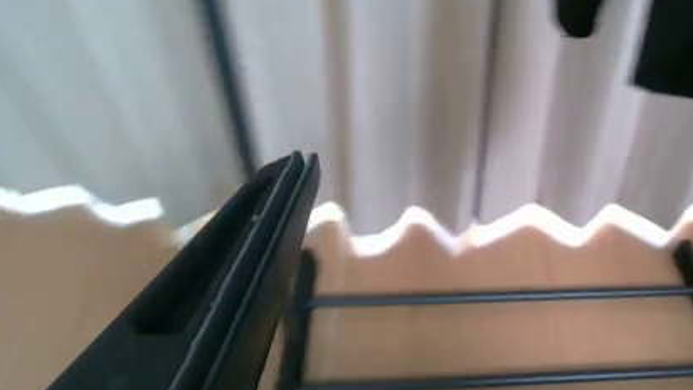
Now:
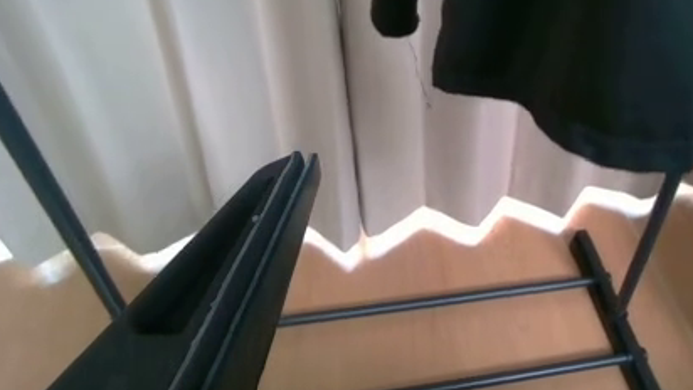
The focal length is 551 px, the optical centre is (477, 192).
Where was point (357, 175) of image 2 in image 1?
[478, 168]
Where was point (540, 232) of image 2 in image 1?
[643, 241]
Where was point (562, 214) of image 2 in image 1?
[667, 226]
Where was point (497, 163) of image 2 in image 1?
[609, 169]
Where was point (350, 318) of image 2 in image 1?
[462, 302]
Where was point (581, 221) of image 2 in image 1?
[686, 234]
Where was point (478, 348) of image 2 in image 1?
[584, 344]
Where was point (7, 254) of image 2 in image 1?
[156, 212]
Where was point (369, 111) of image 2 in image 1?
[501, 108]
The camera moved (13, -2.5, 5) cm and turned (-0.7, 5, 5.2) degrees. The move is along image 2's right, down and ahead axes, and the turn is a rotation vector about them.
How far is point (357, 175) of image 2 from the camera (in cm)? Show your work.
Same point in image 1: (478, 168)
Lens distortion: small
Without the rotation = (478, 168) rotated by (0.7, -5, -5.2) degrees = (427, 163)
Shift in x = 427 - 357 = 70 px
Pixels from centre = 427 - 477 = -50 px
Depth = (focal length · move right - pixels from centre · move ahead) / shift = (551 · 13 - (-50) · 5) / 70 = (7163 - (-250)) / 70 = 7413 / 70 = 105.9 cm
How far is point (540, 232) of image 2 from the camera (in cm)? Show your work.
Same point in image 1: (643, 241)
Lens distortion: small
Without the rotation = (643, 241) rotated by (0.7, -5, -5.2) degrees = (595, 220)
Shift in x = 595 - 540 = 55 px
Pixels from centre = 595 - 477 = 118 px
Depth = (focal length · move right - pixels from centre · move ahead) / shift = (551 · 13 - 118 · 5) / 55 = (7163 - 590) / 55 = 6573 / 55 = 119.5 cm
